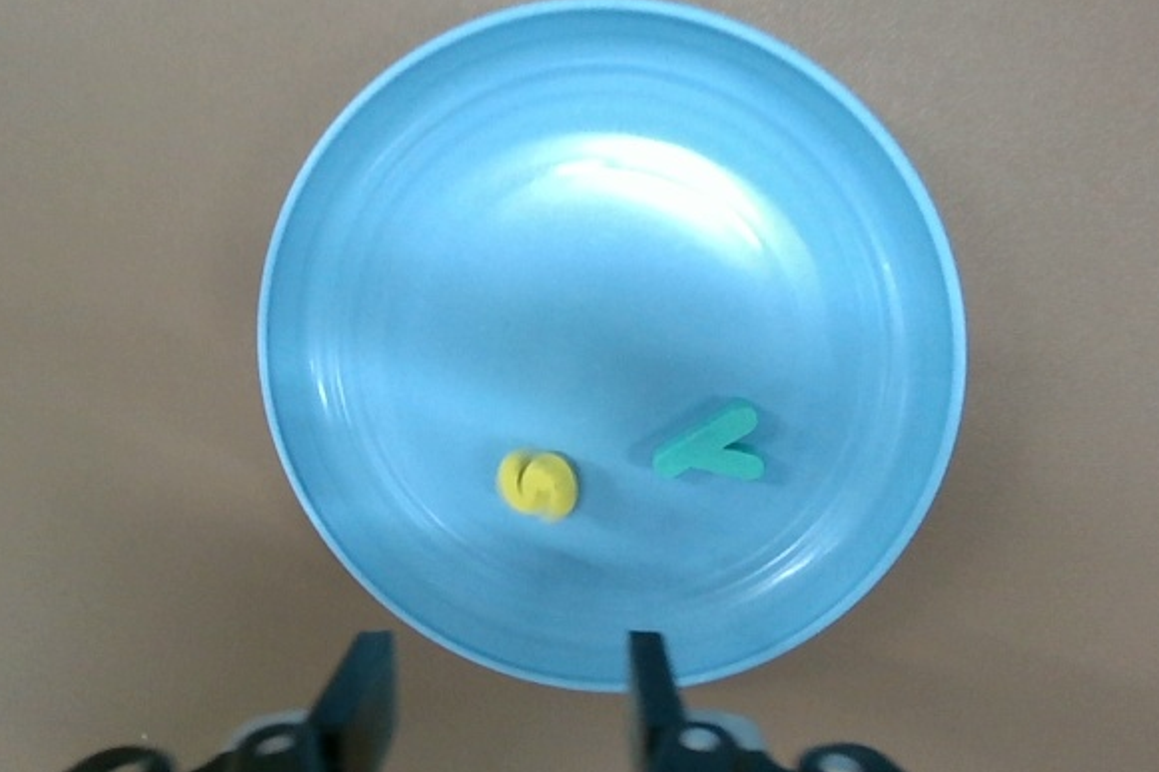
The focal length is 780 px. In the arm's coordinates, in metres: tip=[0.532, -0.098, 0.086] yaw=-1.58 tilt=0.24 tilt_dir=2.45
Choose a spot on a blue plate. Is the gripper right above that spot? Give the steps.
Blue plate: at (601, 222)
Going straight down, the gripper lands at: (563, 507)
Offset right in the image ≈ 0.012 m
Offset up in the image ≈ 0.087 m
Image right, in the arm's axes = (cos(yaw), sin(yaw)) = (cos(-1.58), sin(-1.58)) = (-0.009, -1.000)
Image up, in the arm's axes = (-sin(yaw), cos(yaw)) = (1.000, -0.009)
Move = offset right · image right + offset up · image up = 0.012 · (-0.009, -1.000) + 0.087 · (1.000, -0.009) = (0.087, -0.013) m
Target = tip + move = (0.532, -0.098) + (0.087, -0.013) = (0.619, -0.111) m
Distance to move = √(0.087² + (-0.013)²) = 0.088 m
Lined up (within 0.02 m)? 0.088 ≥ 0.02, so no
